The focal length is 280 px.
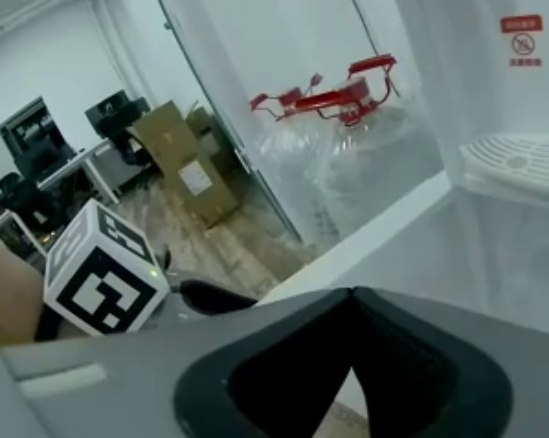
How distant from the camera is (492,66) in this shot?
16.0cm

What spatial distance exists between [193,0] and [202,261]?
1.06 metres

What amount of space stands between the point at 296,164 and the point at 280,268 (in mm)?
458

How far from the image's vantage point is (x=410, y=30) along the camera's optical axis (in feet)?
0.60

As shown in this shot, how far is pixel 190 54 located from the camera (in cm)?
67.3

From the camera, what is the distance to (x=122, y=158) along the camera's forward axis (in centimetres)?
348.5

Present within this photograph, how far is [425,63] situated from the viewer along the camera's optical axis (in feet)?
0.64

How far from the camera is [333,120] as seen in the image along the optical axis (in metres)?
0.44

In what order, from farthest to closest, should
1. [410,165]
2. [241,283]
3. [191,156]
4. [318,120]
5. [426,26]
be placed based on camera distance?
1. [191,156]
2. [241,283]
3. [318,120]
4. [410,165]
5. [426,26]

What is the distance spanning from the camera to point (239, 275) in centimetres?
110.5

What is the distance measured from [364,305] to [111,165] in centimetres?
423.4

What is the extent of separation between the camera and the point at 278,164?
0.71 m

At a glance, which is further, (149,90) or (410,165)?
(149,90)

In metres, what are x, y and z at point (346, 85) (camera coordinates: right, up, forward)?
(0.110, 0.220, 0.408)

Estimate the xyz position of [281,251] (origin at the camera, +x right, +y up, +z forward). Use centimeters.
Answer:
(2.5, -12.3, 105.9)

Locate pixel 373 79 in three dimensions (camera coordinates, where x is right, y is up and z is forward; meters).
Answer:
(0.172, 0.253, 0.437)

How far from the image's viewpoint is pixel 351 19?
0.49 m

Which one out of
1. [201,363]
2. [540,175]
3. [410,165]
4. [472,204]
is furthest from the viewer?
[410,165]

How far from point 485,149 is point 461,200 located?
0.334 feet

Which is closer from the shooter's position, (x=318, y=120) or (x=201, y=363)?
(x=201, y=363)

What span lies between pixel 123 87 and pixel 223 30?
3637 mm

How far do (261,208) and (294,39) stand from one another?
0.85 meters

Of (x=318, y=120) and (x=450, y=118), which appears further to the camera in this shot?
(x=318, y=120)
